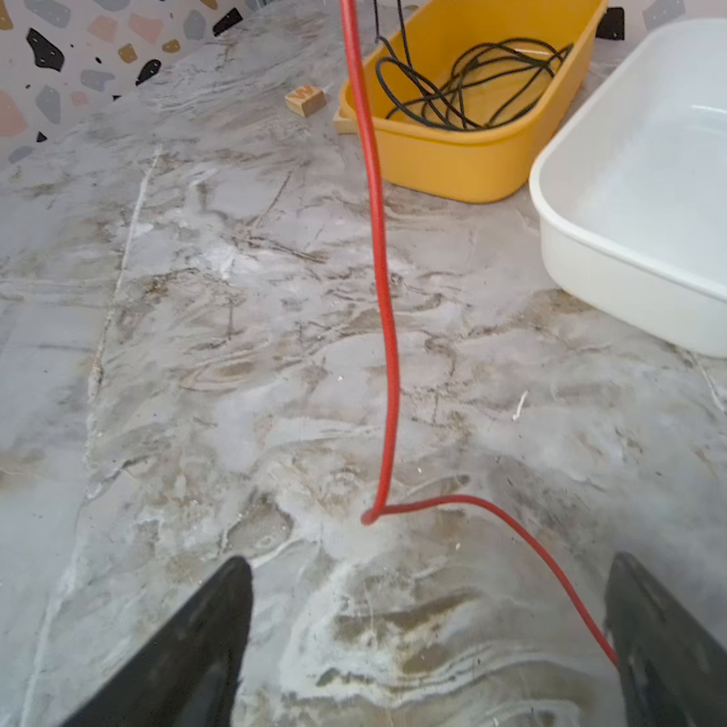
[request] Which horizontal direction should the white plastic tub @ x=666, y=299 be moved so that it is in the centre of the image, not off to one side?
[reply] left
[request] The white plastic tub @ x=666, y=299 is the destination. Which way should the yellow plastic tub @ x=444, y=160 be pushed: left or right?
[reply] right
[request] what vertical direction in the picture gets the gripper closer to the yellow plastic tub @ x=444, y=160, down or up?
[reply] up
